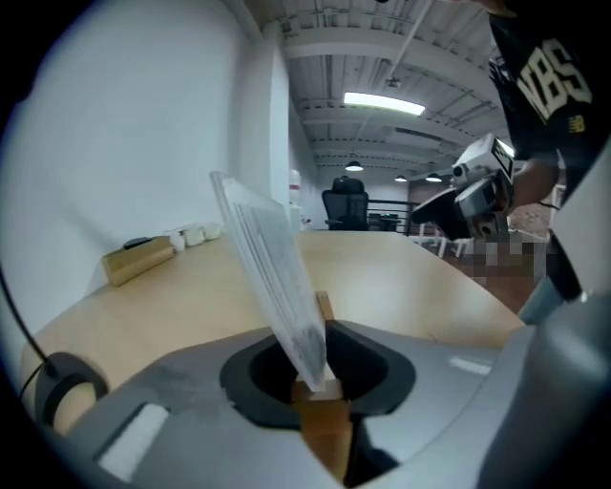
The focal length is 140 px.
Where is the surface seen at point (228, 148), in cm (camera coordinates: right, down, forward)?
(-54.0, -66.9, 78.5)

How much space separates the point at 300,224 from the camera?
5.803 feet

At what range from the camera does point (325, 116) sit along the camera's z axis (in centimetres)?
240.5

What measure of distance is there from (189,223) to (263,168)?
0.639 metres

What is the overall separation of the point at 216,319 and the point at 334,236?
52.1 centimetres

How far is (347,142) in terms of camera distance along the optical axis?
362.3 centimetres

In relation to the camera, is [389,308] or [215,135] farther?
[215,135]

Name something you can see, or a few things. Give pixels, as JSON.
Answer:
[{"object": "wooden block", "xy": [139, 260]}]

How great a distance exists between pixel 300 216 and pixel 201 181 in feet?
3.986

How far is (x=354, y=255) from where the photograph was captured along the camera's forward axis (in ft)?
1.320

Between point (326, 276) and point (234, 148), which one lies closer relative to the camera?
point (326, 276)

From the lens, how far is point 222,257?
41.0 cm

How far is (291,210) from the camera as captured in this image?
5.652 ft

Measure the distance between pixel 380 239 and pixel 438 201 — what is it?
1.297ft

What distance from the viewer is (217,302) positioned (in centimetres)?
21.4

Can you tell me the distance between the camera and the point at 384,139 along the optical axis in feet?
10.754

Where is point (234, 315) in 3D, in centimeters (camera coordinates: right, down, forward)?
(-11.0, 10.1, 18.9)

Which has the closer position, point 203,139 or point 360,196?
point 203,139
